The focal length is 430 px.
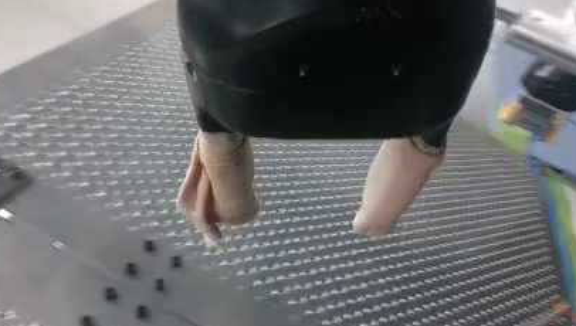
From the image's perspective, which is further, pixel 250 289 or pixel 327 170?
pixel 327 170

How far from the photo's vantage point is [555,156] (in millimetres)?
951

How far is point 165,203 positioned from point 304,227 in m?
0.165

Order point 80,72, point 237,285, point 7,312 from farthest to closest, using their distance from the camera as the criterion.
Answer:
point 80,72
point 237,285
point 7,312

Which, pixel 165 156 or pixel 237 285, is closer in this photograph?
pixel 237 285

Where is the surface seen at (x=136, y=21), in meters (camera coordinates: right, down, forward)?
(-0.237, -0.222, 0.689)

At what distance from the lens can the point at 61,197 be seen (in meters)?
0.415

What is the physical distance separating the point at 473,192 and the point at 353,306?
15.02 inches

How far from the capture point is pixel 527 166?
0.893m

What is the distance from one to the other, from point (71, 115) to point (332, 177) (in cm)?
33.8

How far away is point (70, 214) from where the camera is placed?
1.331ft

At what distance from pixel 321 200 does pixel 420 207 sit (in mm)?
172

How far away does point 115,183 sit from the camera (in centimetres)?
45.3

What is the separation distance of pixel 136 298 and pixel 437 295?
35.2cm

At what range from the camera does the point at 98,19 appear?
65.2cm

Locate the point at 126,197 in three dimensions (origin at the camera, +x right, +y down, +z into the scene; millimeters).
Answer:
(-166, 36, 445)

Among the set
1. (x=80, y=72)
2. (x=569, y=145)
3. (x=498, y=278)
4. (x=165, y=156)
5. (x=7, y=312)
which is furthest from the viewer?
(x=569, y=145)

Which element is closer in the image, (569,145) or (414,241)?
(414,241)

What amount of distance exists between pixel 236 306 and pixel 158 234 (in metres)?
0.106

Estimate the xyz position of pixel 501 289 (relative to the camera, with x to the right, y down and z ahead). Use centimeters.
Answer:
(28.9, 17.2, 58.0)

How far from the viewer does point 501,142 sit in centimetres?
92.9

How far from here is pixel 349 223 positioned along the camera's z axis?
554 mm

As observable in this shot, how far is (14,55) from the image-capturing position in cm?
52.9
